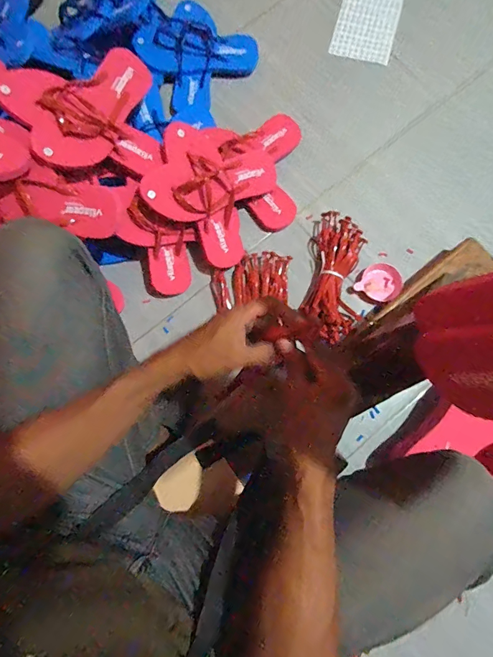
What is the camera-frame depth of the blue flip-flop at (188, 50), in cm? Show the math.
Edges: (133, 36), (255, 67)
Physical size across the view ≈ 25.7 cm
Apparent size = √((255 - 133)² + (67 - 36)²) = 126 px
Focal length ≈ 370 px
Depth = focal length × physical size / apparent size = 370 × 25.7 / 126 = 75.5 cm
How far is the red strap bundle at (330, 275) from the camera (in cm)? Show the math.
Edges: (347, 216), (327, 340)
Physical size across the view ≈ 23.3 cm
Apparent size = √((347 - 327)² + (340 - 216)²) = 126 px
Depth = focal length × physical size / apparent size = 370 × 23.3 / 126 = 68.4 cm
